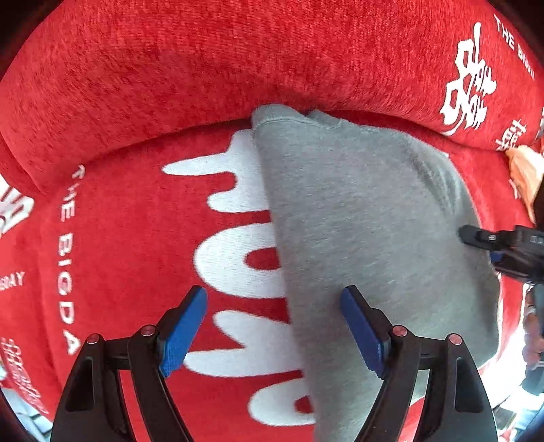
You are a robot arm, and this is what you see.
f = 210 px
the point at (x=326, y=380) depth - 116 millimetres
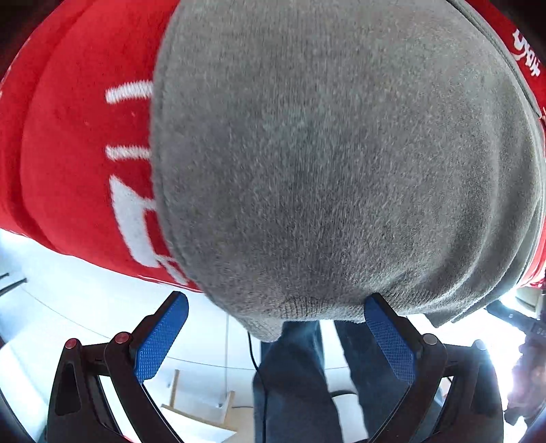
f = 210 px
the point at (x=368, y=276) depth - 92 millimetres
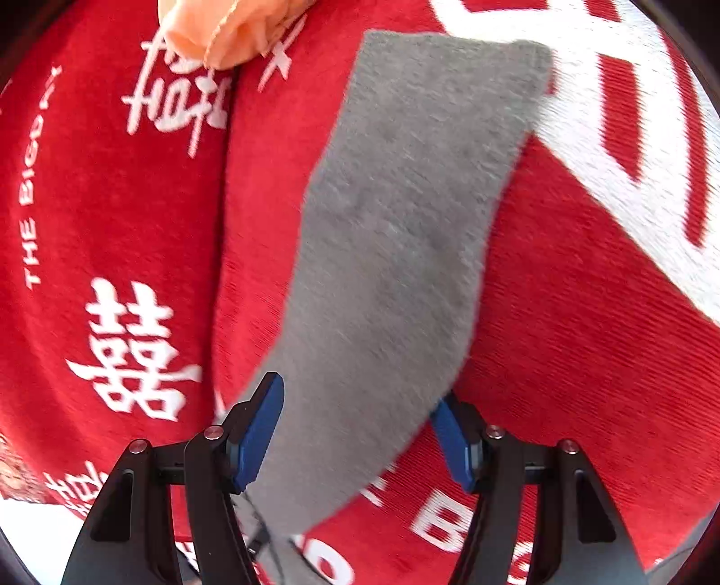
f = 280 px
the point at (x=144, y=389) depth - 280 millimetres
